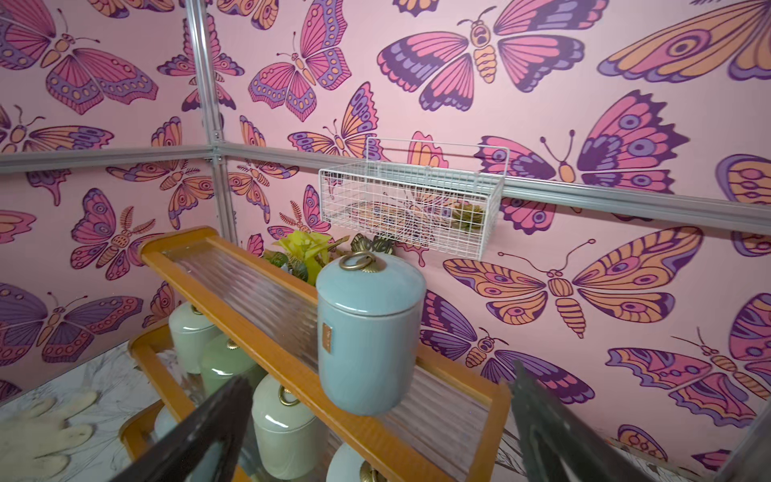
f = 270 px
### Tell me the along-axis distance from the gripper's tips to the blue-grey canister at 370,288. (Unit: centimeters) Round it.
8 cm.

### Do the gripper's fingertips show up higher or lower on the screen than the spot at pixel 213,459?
Higher.

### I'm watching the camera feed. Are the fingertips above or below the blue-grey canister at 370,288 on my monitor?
Below.

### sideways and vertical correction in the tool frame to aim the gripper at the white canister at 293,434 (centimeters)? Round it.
Left 8 cm, down 18 cm.

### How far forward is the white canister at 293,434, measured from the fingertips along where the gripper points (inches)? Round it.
3 in.

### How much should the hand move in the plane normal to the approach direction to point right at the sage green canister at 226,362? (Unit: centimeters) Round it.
Left 17 cm, down 17 cm.

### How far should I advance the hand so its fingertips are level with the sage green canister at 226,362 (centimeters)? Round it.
15 cm.

